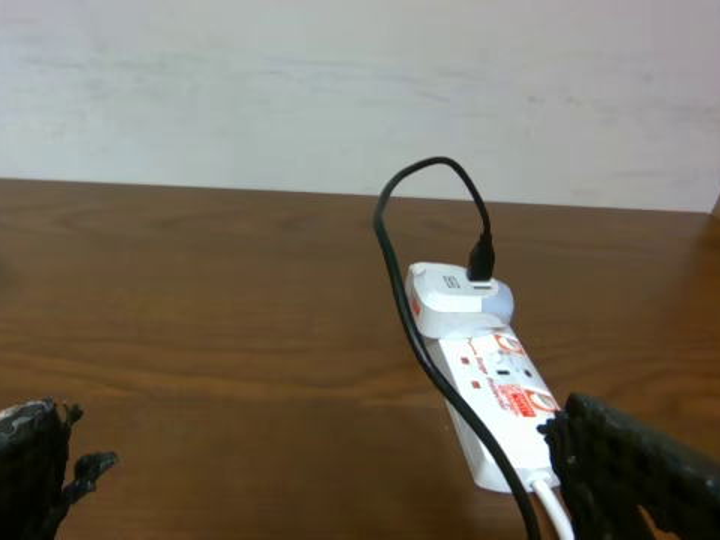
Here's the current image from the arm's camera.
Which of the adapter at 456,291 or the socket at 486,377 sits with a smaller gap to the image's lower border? The socket.
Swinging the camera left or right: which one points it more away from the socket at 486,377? Left.
